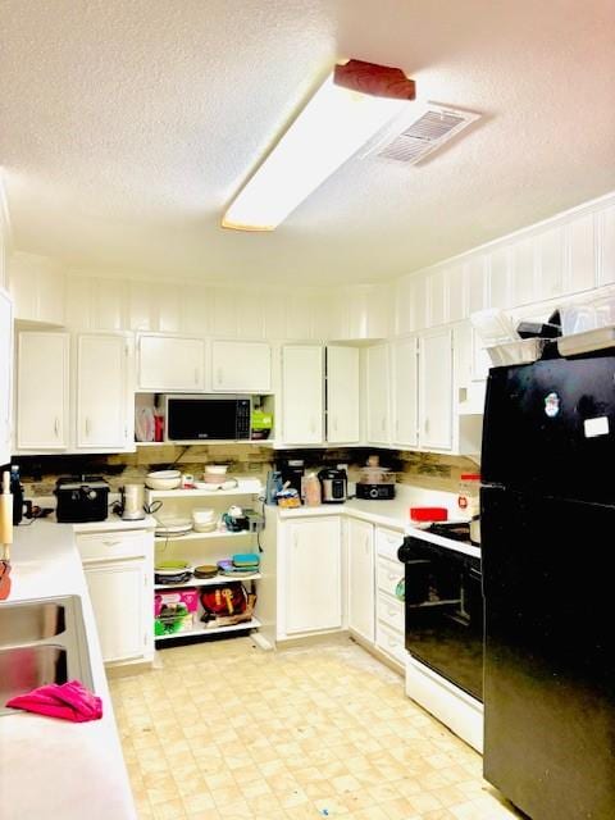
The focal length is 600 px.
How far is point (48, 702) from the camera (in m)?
1.34
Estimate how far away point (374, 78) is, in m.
1.60
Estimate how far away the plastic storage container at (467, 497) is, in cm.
375.2
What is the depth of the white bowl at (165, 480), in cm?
399.0
